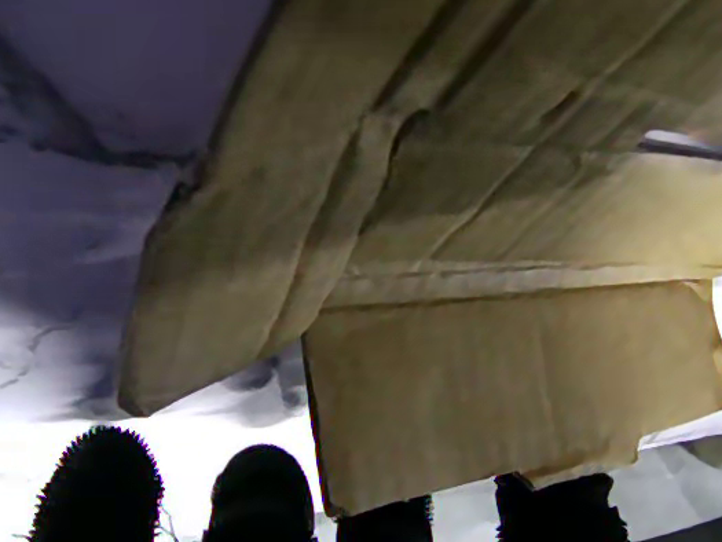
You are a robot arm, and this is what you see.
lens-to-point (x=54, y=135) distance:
3.1 inches
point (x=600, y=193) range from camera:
3.8 inches
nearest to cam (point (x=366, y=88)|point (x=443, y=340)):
point (x=366, y=88)
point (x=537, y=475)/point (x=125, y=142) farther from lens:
point (x=537, y=475)
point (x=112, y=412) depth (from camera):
6.2 inches
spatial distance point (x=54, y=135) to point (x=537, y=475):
3.1 inches
